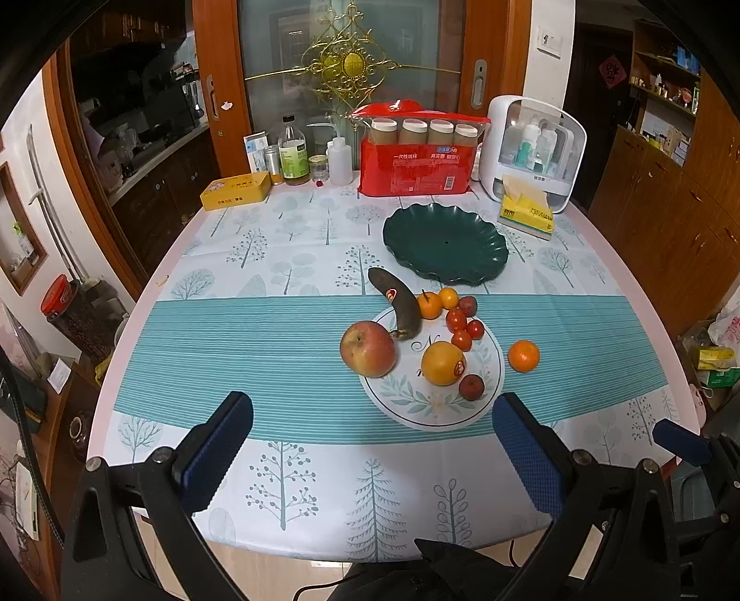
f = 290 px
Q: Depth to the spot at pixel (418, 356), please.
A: 378 mm
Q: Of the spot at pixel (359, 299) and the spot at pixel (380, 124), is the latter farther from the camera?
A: yes
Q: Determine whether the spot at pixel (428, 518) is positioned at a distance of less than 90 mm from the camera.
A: no
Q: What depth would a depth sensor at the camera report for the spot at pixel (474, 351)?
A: 382 mm
